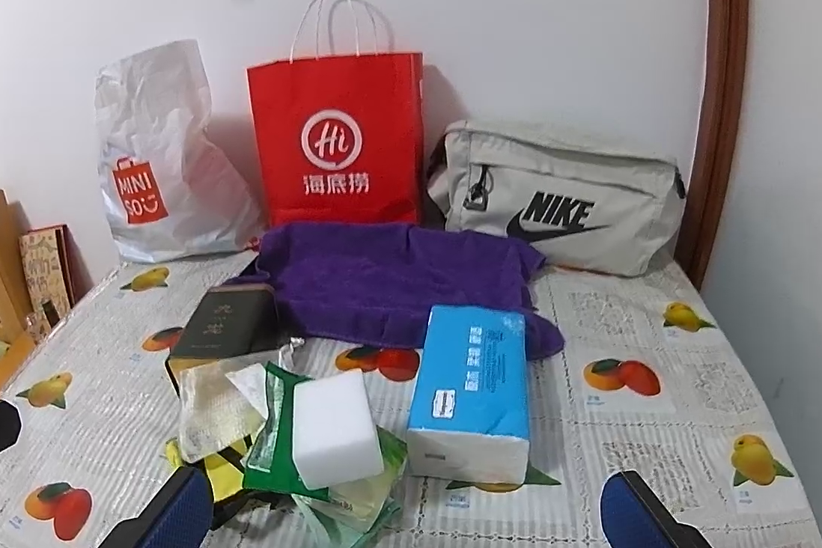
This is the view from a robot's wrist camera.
Say how far the white sponge block @ (338,447) is from the grey Nike bag @ (595,207). (in inches)
19.0 inches
Say how far the purple towel @ (350,281) is from the red paper bag @ (338,126). (in inches)
8.6 inches
gripper aperture needed for the blue tissue pack? (in inches)
3.3 inches
Give the depth of the grey Nike bag @ (595,207) relative to the camera. (in inches)
22.1 inches
Say which is nearer to the lens: the blue tissue pack or the purple towel.
The blue tissue pack
